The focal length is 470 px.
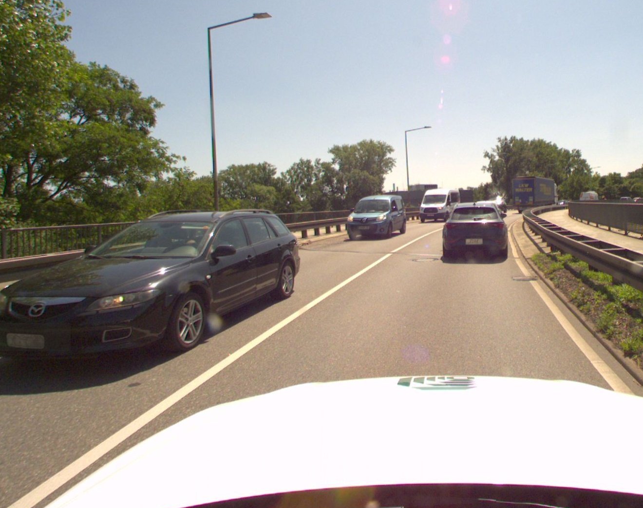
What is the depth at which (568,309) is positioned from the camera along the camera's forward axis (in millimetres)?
6016

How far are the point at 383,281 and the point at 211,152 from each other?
12.2 metres

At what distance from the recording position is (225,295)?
615 cm

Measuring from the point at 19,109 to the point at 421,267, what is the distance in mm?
9072

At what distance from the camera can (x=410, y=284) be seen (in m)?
8.75

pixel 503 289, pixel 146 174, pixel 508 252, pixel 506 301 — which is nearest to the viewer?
pixel 506 301

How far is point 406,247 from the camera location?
15.4 meters

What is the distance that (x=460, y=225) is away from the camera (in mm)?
11153

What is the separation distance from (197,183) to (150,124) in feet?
9.26

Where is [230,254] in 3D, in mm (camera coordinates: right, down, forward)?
(-1082, -16, 6572)

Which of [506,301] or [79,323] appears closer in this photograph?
[79,323]

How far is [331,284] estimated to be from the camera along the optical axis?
916cm

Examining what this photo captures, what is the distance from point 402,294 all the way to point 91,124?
16793mm

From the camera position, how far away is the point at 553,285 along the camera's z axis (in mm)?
7341

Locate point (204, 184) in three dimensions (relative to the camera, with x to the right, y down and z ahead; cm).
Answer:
(-432, -273, 1985)

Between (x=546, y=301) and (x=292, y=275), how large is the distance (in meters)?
4.10

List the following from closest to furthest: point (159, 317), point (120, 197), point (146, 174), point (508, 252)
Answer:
point (159, 317) → point (508, 252) → point (146, 174) → point (120, 197)

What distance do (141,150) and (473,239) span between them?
42.9 ft

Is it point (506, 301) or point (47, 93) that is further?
point (47, 93)

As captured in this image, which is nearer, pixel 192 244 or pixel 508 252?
pixel 192 244

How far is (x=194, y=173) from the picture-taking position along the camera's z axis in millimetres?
20110

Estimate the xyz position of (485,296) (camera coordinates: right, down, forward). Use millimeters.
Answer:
(2588, 680, 7143)

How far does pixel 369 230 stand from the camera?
19.5m
